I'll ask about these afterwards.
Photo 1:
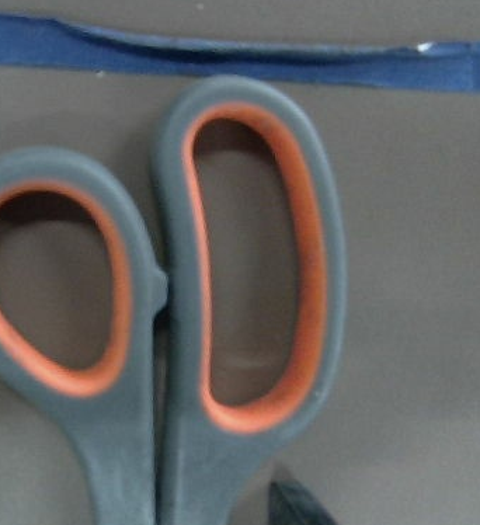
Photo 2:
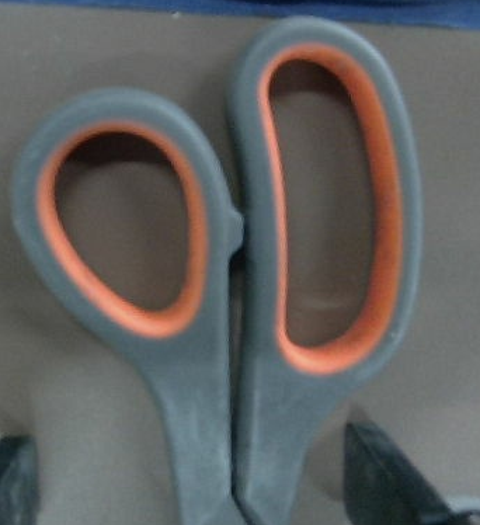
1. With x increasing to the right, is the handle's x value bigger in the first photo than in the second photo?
no
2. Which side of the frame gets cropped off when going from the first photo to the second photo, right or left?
right
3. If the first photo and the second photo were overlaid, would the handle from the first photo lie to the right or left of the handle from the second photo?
left
